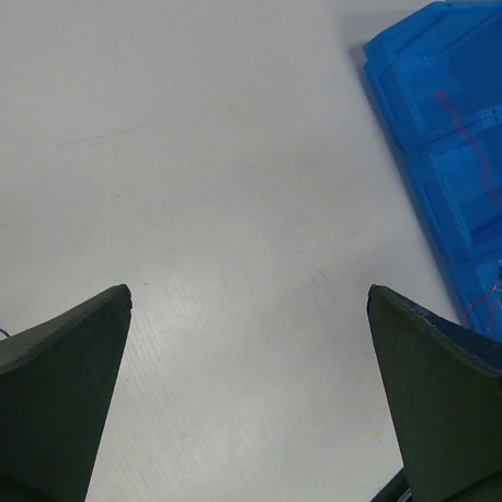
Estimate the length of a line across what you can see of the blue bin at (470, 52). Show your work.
Real size ≈ 14.9 cm
Edge pixels: (427, 5), (475, 121)
Size in the image = √((475 - 427)² + (121 - 5)²) = 126 px
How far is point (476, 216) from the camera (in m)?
0.636
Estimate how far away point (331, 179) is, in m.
0.514
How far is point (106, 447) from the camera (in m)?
0.340
